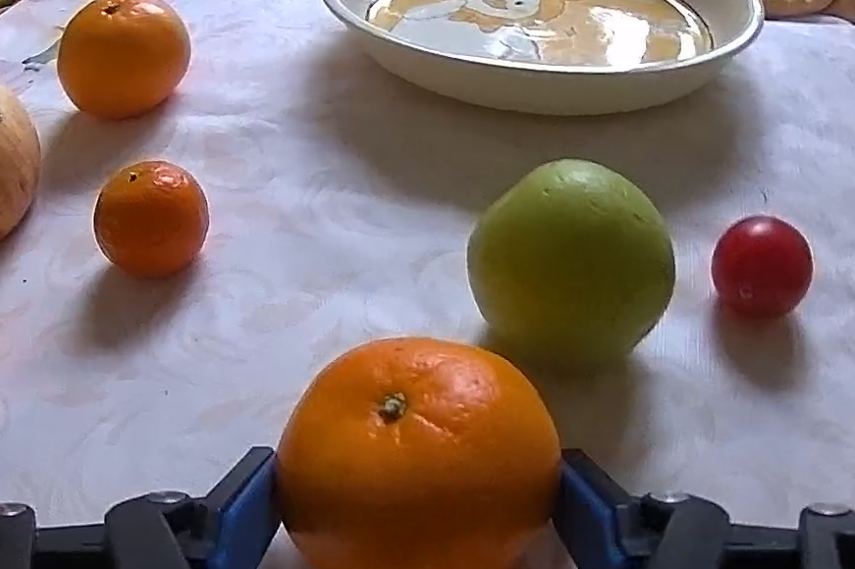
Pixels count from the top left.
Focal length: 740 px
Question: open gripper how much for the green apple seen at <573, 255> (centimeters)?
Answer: around 5.1 centimeters

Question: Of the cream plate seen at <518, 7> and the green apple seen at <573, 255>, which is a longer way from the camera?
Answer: the cream plate

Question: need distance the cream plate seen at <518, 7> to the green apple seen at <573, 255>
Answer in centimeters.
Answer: around 20.9 centimeters

